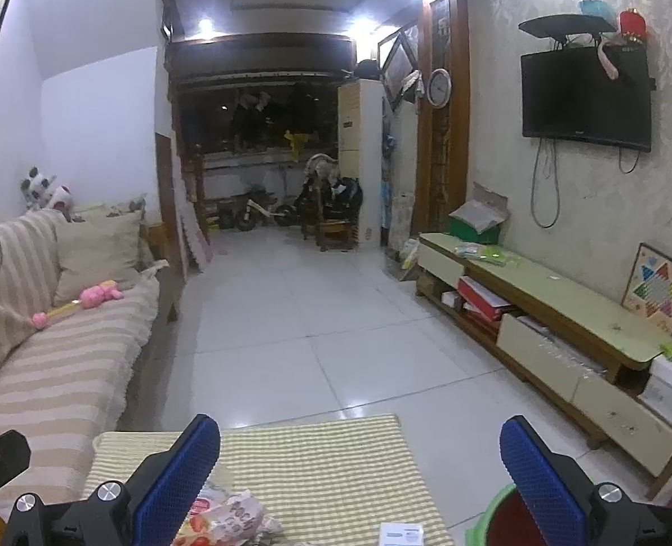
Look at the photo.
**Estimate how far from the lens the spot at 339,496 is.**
1.3 feet

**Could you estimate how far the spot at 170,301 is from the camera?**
6.0 feet

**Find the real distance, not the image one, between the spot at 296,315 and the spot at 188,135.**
10.5 feet

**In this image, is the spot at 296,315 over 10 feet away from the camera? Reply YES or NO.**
NO

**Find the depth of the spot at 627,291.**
3.5 feet

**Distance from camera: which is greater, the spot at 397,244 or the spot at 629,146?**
the spot at 397,244

